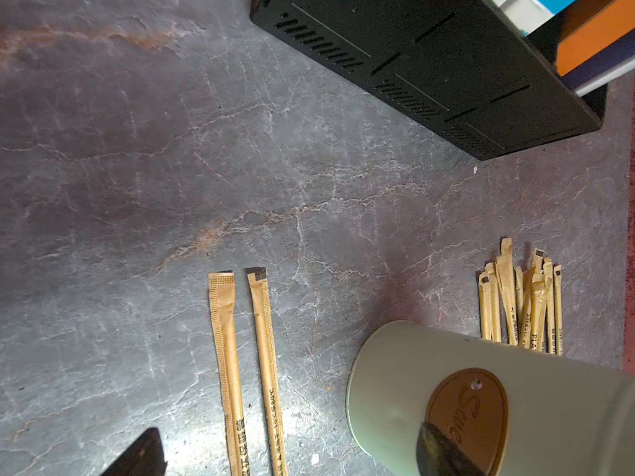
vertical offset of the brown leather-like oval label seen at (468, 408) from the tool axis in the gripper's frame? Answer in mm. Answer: The up/down move of the end effector in its own frame that lines it up with the brown leather-like oval label seen at (468, 408) is 42 mm down.
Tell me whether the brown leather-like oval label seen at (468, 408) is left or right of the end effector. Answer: Right for the brown leather-like oval label seen at (468, 408).
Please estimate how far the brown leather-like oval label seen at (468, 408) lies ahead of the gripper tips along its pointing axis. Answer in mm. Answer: 46 mm in the pointing direction.
